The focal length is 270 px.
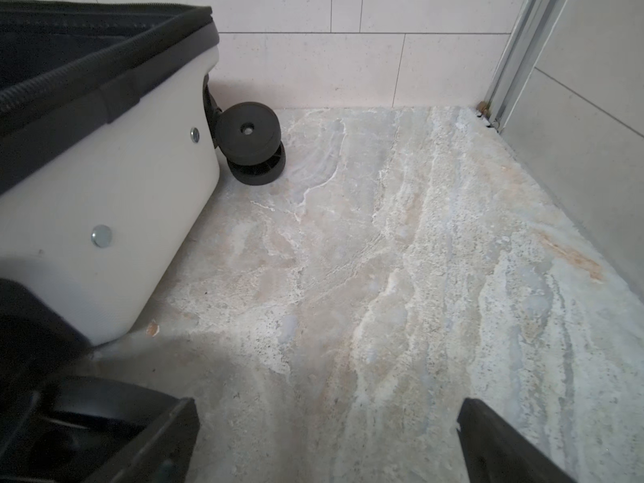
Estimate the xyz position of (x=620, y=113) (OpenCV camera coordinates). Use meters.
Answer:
(0.288, -0.115, 0.260)

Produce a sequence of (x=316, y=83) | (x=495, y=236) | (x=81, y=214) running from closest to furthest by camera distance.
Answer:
(x=81, y=214) → (x=495, y=236) → (x=316, y=83)

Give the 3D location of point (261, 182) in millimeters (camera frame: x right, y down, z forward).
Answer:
(-59, -53, 272)

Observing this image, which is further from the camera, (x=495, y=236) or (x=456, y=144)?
(x=456, y=144)

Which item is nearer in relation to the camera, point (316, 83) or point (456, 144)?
point (456, 144)

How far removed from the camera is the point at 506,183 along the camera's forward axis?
0.275 metres

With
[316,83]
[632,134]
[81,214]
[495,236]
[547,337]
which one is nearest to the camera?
[81,214]

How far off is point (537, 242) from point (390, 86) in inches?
11.11

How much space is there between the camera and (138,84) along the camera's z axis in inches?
5.66

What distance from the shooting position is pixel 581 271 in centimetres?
20.3

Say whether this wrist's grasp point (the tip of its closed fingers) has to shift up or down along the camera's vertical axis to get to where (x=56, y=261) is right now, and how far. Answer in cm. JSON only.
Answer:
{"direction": "up", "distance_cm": 4.7}

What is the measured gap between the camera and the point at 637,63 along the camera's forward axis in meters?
0.248

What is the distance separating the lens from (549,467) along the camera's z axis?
0.059 meters

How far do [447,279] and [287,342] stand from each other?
0.407 feet

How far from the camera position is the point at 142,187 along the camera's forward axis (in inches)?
6.21

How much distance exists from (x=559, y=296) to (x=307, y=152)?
10.32 inches

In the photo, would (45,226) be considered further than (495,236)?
No

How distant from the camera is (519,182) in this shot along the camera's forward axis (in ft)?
0.907

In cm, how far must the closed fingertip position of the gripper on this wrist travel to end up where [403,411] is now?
7.2

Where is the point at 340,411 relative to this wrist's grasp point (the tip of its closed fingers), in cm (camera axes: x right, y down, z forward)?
(0.7, 3.1, 5.0)

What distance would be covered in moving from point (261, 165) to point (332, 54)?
7.94 inches

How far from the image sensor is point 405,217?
0.798 feet

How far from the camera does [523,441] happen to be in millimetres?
67

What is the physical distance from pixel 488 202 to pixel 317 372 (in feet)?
0.713

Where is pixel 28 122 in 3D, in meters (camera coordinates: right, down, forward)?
(-0.101, -0.038, 0.098)

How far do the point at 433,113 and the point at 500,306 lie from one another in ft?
0.947

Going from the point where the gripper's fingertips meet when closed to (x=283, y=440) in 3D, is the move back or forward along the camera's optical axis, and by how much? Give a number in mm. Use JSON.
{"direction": "forward", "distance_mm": 42}
